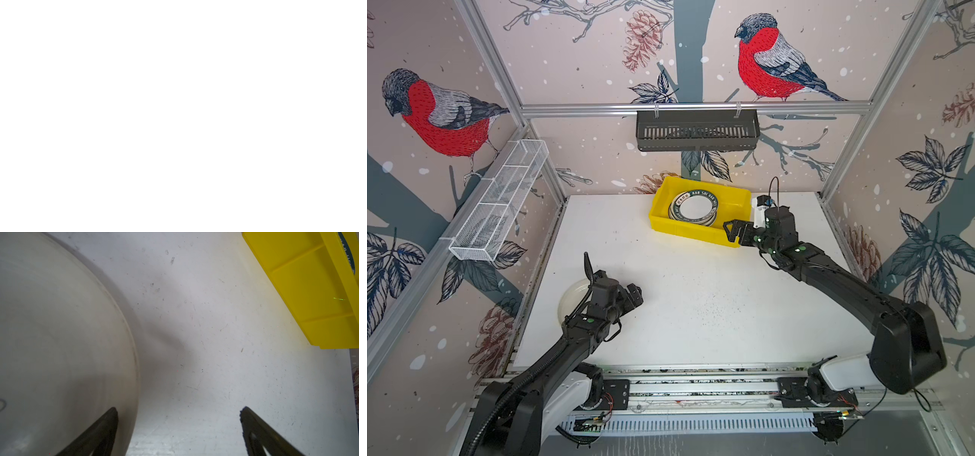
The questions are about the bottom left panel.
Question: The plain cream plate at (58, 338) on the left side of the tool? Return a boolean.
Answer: True

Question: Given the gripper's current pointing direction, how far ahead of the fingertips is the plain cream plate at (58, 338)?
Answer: Approx. 1.0 in.

